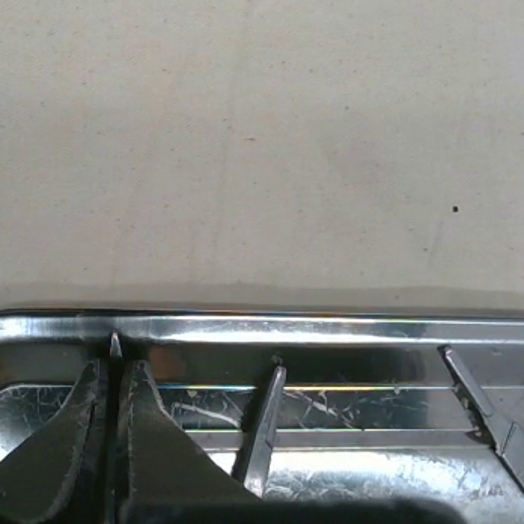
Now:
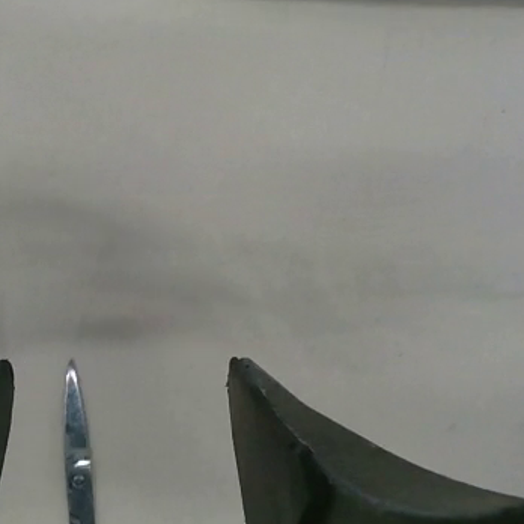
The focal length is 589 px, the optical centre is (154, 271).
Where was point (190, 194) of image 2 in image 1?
out of view
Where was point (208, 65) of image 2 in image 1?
out of view
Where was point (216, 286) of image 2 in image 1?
out of view
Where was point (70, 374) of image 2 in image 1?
out of view
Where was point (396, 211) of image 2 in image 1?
out of view
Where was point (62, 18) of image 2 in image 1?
out of view
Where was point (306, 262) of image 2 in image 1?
out of view
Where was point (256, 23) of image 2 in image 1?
out of view
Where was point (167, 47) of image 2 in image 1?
out of view
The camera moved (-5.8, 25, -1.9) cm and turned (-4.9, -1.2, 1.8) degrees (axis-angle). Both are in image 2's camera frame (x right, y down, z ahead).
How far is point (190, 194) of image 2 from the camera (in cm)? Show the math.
In image 1: out of view, so can't triangulate
Depth: about 20.9 cm
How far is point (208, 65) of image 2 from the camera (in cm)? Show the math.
In image 1: out of view, so can't triangulate
Depth: about 20.2 cm
